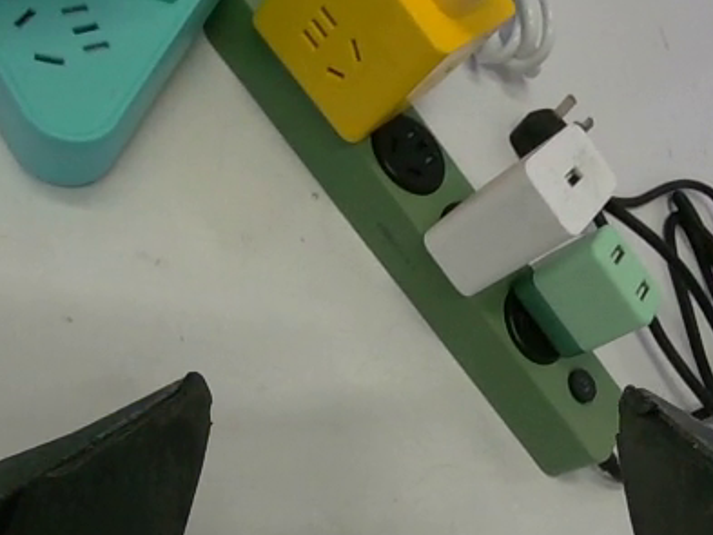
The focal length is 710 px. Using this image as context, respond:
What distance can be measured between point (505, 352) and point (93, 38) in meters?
0.185

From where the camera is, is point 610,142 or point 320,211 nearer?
point 320,211

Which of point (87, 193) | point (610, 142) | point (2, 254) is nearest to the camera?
point (2, 254)

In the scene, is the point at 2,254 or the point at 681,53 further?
the point at 681,53

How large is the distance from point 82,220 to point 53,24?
0.058m

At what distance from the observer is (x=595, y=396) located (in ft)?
0.993

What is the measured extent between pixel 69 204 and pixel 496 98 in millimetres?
249

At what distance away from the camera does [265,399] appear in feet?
0.817

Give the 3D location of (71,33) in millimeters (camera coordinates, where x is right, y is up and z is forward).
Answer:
(-83, 68, 224)

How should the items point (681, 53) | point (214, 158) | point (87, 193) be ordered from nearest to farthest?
point (87, 193)
point (214, 158)
point (681, 53)

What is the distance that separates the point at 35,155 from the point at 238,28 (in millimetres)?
100

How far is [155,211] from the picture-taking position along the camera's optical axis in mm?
255

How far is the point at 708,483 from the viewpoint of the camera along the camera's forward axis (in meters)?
0.091

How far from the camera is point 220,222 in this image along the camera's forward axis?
0.879 feet

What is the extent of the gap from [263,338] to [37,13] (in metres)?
0.121

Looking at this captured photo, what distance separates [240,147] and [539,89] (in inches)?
8.96

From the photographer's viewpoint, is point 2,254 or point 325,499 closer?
point 2,254

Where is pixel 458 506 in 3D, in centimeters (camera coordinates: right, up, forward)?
(4.1, -9.6, 27.6)

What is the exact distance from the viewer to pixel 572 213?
0.797 ft

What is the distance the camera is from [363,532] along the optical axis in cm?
24.8

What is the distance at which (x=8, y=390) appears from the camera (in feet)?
0.678

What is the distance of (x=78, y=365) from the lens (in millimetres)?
220

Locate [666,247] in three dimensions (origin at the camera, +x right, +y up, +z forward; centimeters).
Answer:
(17.3, 1.1, 38.0)
